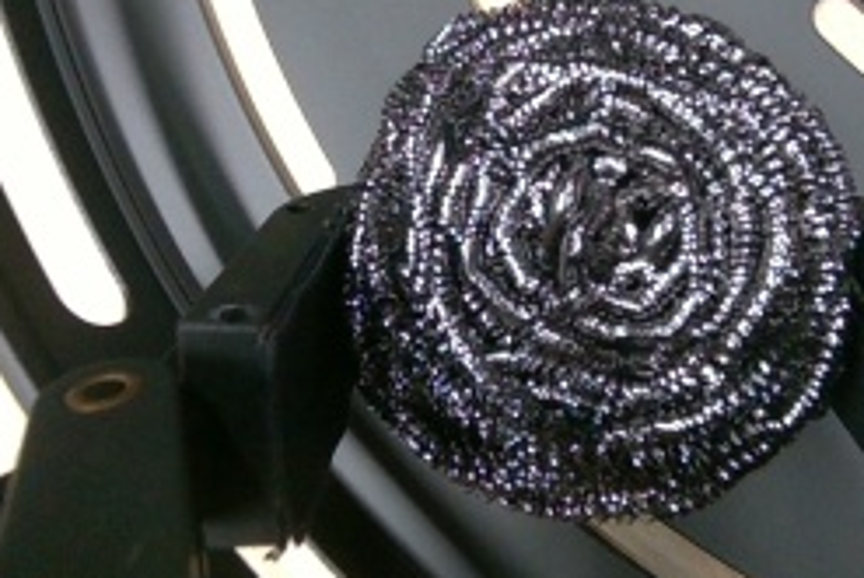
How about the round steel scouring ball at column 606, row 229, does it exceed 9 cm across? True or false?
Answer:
False
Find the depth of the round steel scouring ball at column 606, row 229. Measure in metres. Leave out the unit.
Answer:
0.068
